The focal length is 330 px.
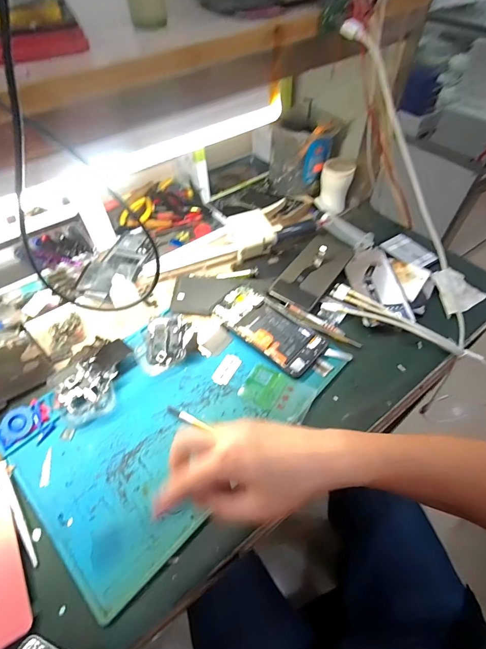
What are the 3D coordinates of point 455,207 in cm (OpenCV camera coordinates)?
(70.6, -38.5, 114.0)

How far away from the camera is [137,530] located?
0.321 metres

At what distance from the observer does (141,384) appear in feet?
1.379

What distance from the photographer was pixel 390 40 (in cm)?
39.4

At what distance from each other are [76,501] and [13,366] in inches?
6.89

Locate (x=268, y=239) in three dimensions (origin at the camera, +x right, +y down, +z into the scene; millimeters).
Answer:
(42, -137, 552)

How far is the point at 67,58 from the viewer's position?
282mm

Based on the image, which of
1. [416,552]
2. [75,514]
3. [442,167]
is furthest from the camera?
[442,167]

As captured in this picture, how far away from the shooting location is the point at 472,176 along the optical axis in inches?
41.16

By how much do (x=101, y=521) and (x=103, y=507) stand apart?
0.040 feet

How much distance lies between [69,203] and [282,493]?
1.692ft

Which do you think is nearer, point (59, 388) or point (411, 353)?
point (59, 388)

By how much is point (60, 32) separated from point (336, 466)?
415mm

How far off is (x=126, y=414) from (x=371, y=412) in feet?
0.965

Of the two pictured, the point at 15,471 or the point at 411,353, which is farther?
the point at 411,353

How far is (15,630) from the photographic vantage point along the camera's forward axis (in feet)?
0.888

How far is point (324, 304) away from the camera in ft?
1.617

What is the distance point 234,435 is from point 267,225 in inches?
15.14

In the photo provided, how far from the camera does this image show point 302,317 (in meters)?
0.482

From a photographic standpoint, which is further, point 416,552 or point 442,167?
point 442,167

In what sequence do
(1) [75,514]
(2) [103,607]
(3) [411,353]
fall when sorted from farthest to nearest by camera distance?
(3) [411,353] → (1) [75,514] → (2) [103,607]

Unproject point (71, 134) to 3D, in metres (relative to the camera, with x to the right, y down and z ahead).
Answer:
(-0.149, -0.164, 0.297)

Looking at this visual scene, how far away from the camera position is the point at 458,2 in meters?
0.996
